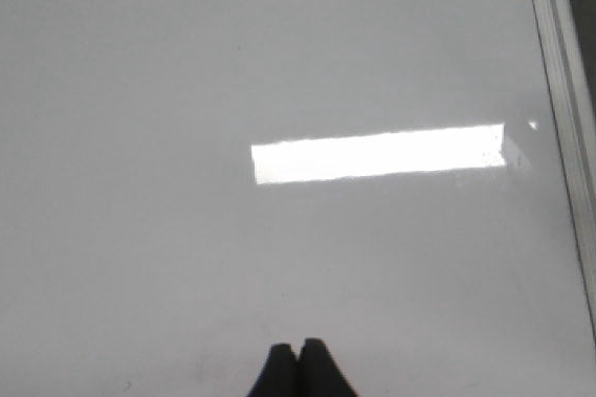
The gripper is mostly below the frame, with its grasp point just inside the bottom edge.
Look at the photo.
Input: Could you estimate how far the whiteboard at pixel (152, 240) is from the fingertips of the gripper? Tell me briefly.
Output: Estimated at 18.9 cm.
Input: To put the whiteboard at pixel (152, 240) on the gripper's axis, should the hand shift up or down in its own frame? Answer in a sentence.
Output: You'd move down.
